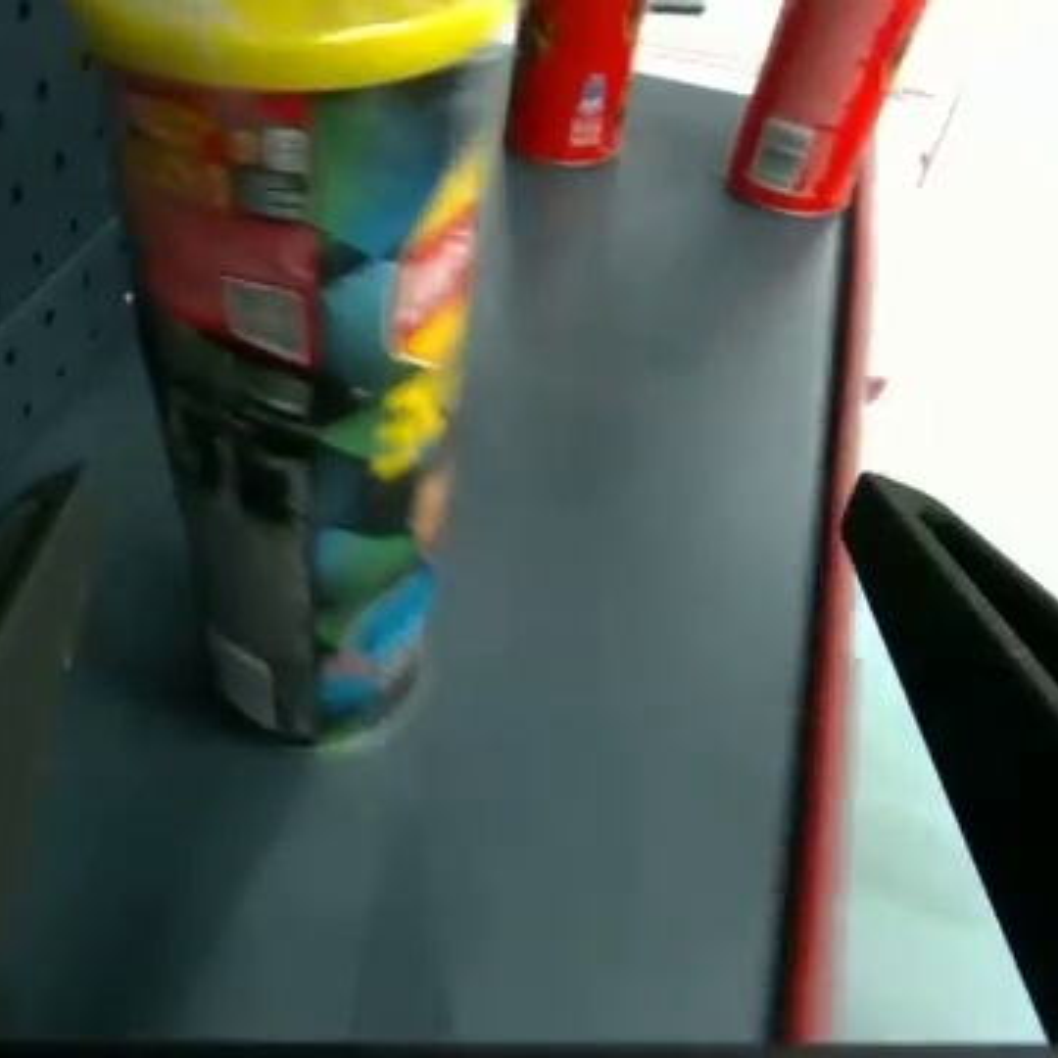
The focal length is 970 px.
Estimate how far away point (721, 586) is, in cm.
32.9
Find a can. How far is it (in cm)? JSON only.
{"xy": [830, 119], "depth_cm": 45.8}
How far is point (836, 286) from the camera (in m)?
0.452
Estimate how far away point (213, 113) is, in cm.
14.1
